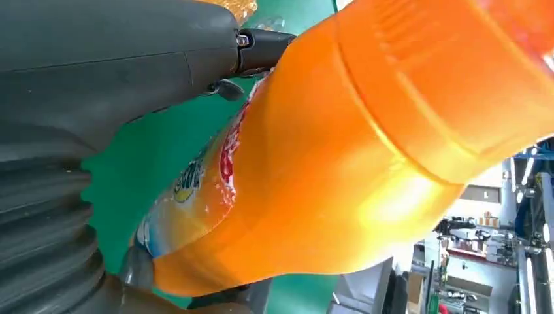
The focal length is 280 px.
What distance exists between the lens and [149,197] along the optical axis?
31.8 centimetres

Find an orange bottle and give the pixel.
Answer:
(340, 164)

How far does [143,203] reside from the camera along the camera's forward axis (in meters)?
0.312
